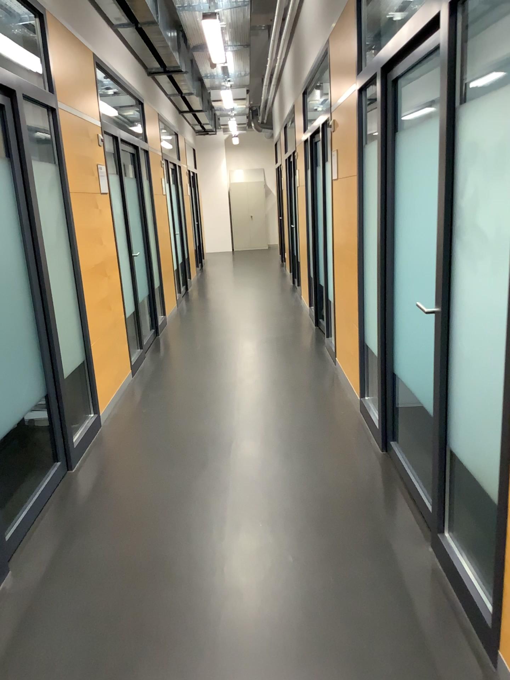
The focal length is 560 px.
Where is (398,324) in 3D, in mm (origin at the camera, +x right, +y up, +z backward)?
(738, 43, -2871)

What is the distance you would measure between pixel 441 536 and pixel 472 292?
3.65ft

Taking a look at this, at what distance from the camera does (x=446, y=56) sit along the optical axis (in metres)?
1.89

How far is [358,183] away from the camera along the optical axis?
3473 millimetres

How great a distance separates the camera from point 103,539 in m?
2.57

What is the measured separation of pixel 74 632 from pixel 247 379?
2.81 metres

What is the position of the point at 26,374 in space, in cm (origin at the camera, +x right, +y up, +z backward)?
(-112, -21, -277)

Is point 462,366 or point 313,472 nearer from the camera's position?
point 462,366

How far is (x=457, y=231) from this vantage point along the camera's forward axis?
6.20 ft

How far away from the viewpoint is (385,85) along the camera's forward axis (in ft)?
9.19

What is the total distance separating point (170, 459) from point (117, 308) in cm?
152

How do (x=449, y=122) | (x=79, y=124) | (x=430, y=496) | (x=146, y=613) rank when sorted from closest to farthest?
(x=449, y=122), (x=146, y=613), (x=430, y=496), (x=79, y=124)

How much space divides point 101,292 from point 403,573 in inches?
108

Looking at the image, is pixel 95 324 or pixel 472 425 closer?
pixel 472 425

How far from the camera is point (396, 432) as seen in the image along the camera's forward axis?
10.6ft

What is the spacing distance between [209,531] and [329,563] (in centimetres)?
58

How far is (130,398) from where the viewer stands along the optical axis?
432 cm

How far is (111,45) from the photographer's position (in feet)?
15.6

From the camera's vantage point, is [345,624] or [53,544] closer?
[345,624]

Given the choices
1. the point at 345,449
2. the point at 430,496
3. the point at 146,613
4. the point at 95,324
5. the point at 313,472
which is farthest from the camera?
the point at 95,324

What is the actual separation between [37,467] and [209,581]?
1432 millimetres

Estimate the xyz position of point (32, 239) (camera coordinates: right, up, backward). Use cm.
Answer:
(-111, 47, -282)

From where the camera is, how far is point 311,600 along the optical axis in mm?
2115
